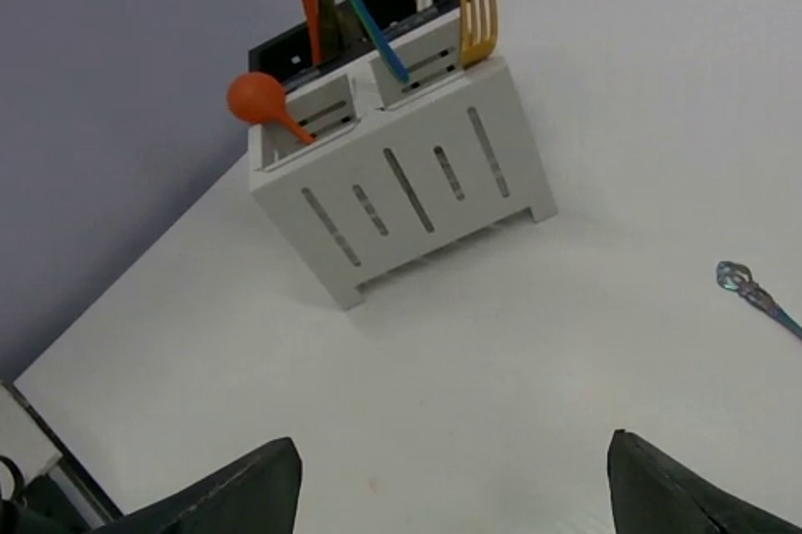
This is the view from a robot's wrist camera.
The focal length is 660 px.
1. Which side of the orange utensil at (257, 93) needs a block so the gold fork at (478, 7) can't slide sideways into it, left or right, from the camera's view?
right
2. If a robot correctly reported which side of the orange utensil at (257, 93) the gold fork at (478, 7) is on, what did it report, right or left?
right
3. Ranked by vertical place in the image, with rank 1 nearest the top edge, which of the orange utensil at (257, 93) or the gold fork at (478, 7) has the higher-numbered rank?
the orange utensil
